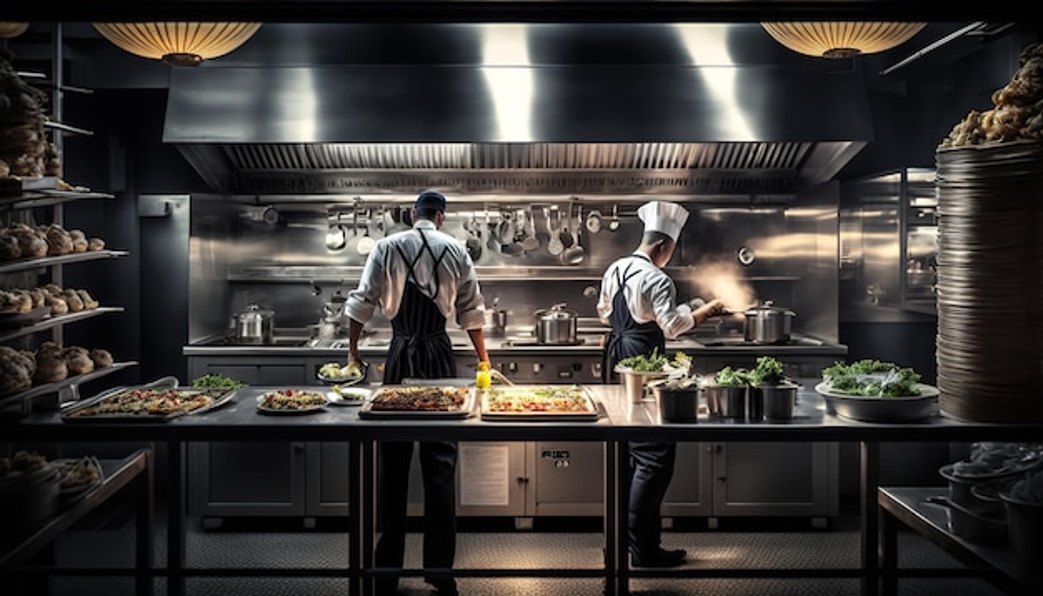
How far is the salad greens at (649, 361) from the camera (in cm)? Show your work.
Opposite edges: (618, 362), (692, 365)
Physical size ≈ 30.6 cm
Apparent size = √((692 - 618)² + (365 - 362)²) = 74 px
Focal length ≈ 920 px
Depth = focal length · physical size / apparent size = 920 · 30.6 / 74 = 380.4 cm
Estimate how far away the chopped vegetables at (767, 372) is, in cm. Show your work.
Opposite edges: (748, 378), (786, 378)
Physical size ≈ 14.5 cm
Apparent size = 786 - 748 = 38 px
Depth = focal length · physical size / apparent size = 920 · 14.5 / 38 = 351.1 cm
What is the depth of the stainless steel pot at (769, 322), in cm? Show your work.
Opposite edges: (743, 322), (792, 322)
Physical size ≈ 33.3 cm
Apparent size = 792 - 743 = 49 px
Depth = focal length · physical size / apparent size = 920 · 33.3 / 49 = 625.2 cm
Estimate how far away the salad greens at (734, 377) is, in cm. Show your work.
Opposite edges: (713, 378), (749, 378)
Physical size ≈ 13.8 cm
Apparent size = 749 - 713 = 36 px
Depth = focal length · physical size / apparent size = 920 · 13.8 / 36 = 352.7 cm
